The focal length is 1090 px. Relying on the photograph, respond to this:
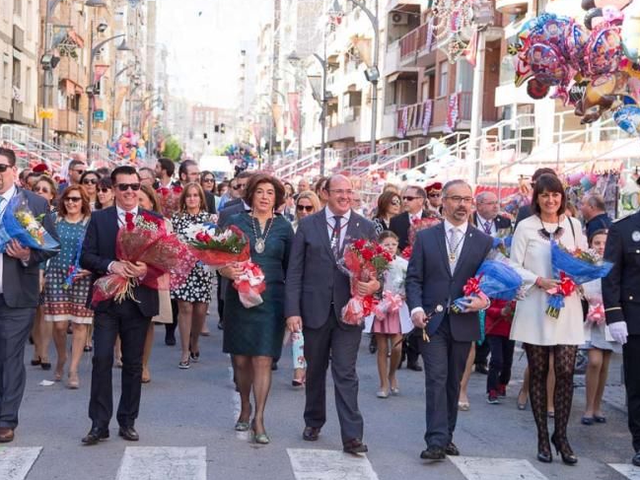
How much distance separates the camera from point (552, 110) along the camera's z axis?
1184 inches

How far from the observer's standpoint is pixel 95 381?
26.5 ft

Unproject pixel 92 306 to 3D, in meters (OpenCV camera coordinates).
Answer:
(-1.70, 0.49, 8.06)

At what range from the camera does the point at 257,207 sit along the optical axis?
8372 millimetres

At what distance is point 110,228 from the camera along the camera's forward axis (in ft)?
26.8

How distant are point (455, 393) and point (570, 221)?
156 centimetres

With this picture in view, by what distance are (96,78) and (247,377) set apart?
47.6 metres

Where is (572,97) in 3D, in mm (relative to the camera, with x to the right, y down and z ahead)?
(3434, -1947, 15010)

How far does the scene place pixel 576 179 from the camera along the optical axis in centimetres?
1872

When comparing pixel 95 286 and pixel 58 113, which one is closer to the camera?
pixel 95 286

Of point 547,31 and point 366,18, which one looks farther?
point 366,18

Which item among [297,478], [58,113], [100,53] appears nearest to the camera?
[297,478]

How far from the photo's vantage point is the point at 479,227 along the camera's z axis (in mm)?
11357

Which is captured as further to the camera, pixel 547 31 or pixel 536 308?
pixel 547 31

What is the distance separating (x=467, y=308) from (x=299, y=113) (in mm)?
63152

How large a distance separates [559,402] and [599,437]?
1.22 m

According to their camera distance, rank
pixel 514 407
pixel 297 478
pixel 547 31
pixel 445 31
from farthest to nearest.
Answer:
pixel 445 31 → pixel 547 31 → pixel 514 407 → pixel 297 478

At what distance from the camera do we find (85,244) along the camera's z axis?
27.0 feet

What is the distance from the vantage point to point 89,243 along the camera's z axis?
8.21 metres

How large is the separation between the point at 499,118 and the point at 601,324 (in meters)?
29.5

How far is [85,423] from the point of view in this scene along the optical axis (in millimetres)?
8811

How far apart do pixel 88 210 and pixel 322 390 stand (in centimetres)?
381

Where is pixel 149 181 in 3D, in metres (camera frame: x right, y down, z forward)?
(-2.18, -0.74, 13.82)
